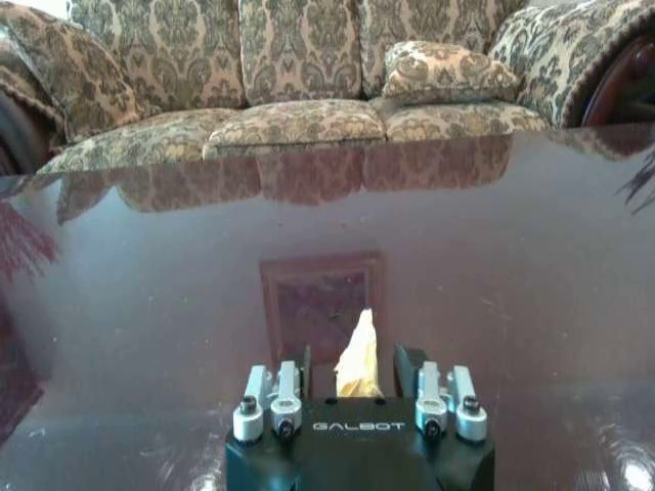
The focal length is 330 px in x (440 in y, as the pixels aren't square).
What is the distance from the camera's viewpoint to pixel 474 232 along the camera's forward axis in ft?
1.160

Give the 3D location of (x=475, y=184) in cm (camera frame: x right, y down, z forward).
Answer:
(20.5, -7.2, 46.8)

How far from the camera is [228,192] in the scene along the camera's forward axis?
0.502 meters

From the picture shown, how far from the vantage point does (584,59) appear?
36.68 inches

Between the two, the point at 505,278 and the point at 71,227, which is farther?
the point at 71,227

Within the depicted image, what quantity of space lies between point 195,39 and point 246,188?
47.18 inches

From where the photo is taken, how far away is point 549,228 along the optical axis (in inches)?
13.85

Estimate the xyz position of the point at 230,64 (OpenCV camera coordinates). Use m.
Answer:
(-0.437, -0.620, 1.461)

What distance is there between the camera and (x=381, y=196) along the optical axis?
1.482 ft

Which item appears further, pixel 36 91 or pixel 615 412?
pixel 36 91

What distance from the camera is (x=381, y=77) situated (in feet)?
4.756

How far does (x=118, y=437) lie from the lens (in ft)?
0.622

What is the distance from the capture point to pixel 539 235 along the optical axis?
34.0 centimetres

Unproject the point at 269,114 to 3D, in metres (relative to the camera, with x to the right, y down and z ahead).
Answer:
(-0.203, -0.349, 1.119)

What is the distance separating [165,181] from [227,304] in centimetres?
37.0

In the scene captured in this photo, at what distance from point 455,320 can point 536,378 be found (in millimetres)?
59

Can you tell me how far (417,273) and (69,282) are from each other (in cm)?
33.8

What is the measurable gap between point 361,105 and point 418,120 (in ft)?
0.972

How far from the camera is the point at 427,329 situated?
0.241 m

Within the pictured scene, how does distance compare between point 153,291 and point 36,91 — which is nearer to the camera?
point 153,291

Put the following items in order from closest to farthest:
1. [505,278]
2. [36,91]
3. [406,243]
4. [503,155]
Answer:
[505,278]
[406,243]
[503,155]
[36,91]

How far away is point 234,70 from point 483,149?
3.962ft

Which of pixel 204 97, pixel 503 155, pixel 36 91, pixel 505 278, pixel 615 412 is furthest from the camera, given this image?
pixel 204 97
